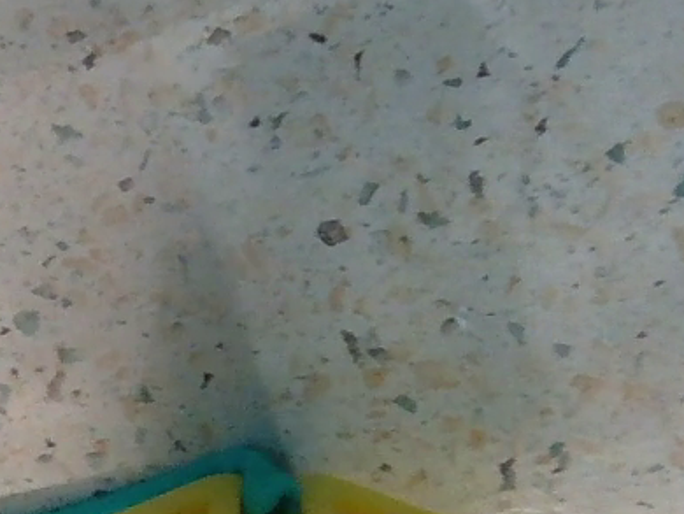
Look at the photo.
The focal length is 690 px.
Can you tell how far the spot at pixel (448,228) is from the camera? In centimetres, please. Answer in a sentence.
The distance between the camera and the spot at pixel (448,228) comes out to 8.4 cm.
How far apart, point to point, are the spot at pixel (628,235) and the spot at pixel (649,365)? In centimetres, please. Answer in a sentence.
From the spot at pixel (628,235) to the spot at pixel (649,365) it is 1.7 cm.
Quick check: how far is the spot at pixel (544,120) from the spot at pixel (670,330)? In centimetres, please. Answer in a sentence.
Taking depth into account, the spot at pixel (544,120) and the spot at pixel (670,330) are 3.0 cm apart.
Can you tell how far the spot at pixel (670,330) is from the camera? In centimetres, please. Answer in a sentence.
The z-distance from the camera to the spot at pixel (670,330) is 8.7 cm.
Guess how far the spot at pixel (544,120) is from the lens. In centimetres, please. Answer in a sentence.
The distance between the lens and the spot at pixel (544,120) is 8.1 cm.
At what distance from the camera does the spot at pixel (221,4) appear? In centimetres, please. Answer in a sentence.
The spot at pixel (221,4) lies at roughly 7.8 cm from the camera.
